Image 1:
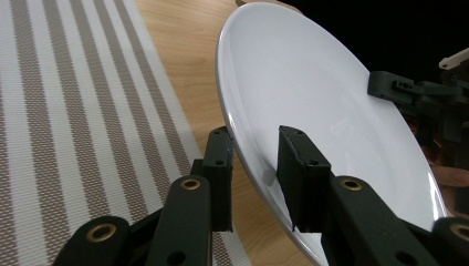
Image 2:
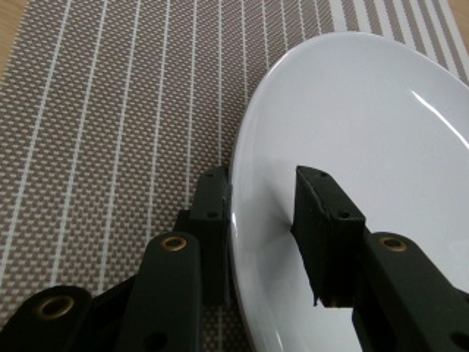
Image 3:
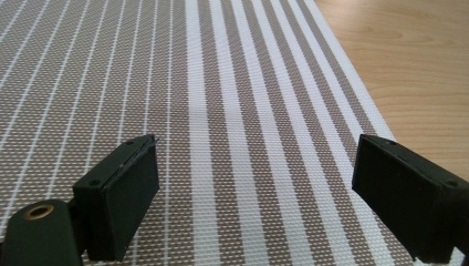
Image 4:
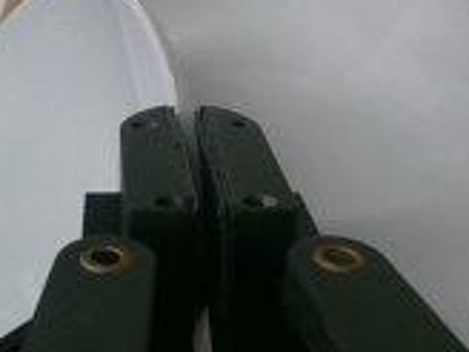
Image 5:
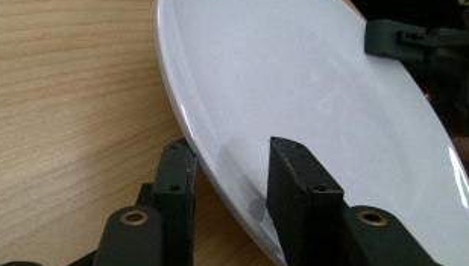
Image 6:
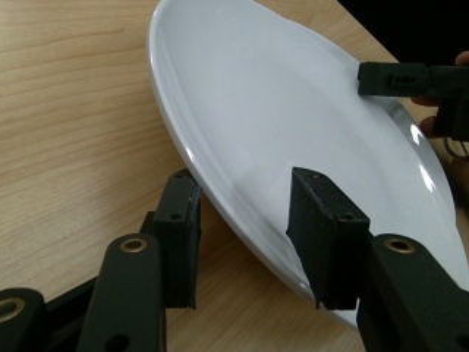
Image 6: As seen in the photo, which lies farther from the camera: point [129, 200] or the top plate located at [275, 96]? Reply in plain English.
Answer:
The top plate located at [275, 96], by depth.
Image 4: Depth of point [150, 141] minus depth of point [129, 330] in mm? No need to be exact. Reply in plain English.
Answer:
The gap is 34 mm.
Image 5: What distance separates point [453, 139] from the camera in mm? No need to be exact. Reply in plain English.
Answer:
Its depth is about 258 mm.
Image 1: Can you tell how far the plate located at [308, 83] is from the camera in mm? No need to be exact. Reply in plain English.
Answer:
Close to 195 mm.
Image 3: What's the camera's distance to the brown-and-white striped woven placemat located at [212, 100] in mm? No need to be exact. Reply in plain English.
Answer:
That's 157 mm.
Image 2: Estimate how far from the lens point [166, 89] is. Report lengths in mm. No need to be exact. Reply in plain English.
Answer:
I'd estimate 127 mm.
